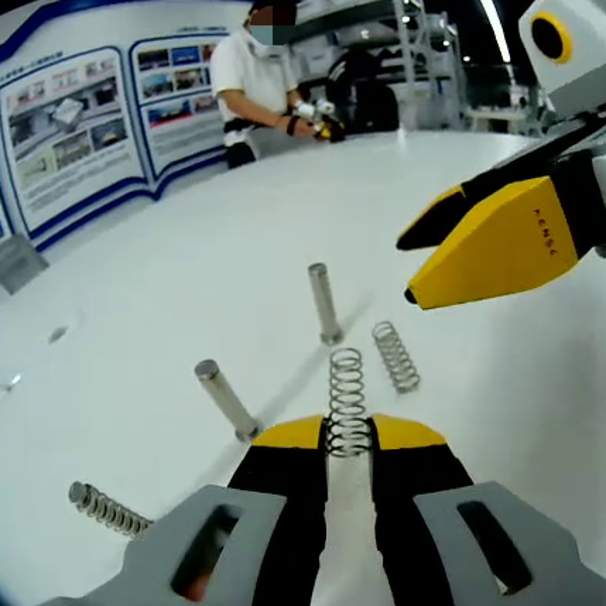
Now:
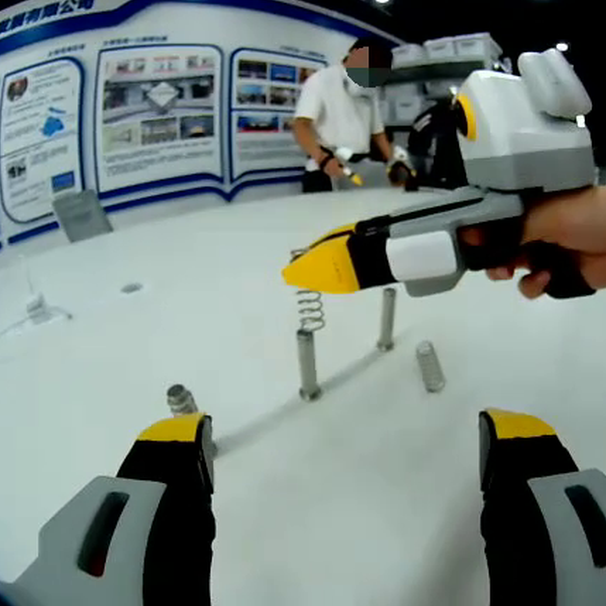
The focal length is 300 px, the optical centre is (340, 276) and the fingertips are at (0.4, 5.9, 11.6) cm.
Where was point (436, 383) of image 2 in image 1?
[407, 377]
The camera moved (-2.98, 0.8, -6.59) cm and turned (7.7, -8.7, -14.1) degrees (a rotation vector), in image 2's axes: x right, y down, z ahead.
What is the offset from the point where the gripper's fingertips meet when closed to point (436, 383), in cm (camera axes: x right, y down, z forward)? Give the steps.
Same point in image 1: (407, 377)
Lens distortion: small
Corrected for the turn = (407, 377) rotated by (-7.7, 8.7, 14.1) degrees = (427, 450)
Parallax in y = 450 - 383 = 67 px
Pixels from centre = 450 - 276 = 174 px
Depth = (focal length · move down - pixels from centre · move ahead) / parallax = (300 · 0.8 - 174 · (-6.59)) / 67 = (240 - (-1146.66)) / 67 = 1386.66 / 67 = 20.7 cm
Right of the camera ≈ 7.2 cm
Down from the camera ≈ 8.0 cm
From the fingertips = (right, down, depth) - fingertips = (7.2, 8.0, 20.7) - (0.4, 5.9, 11.6) = (6.8, 2.1, 9.1) cm
Would the fingertips close on that exact spot? no
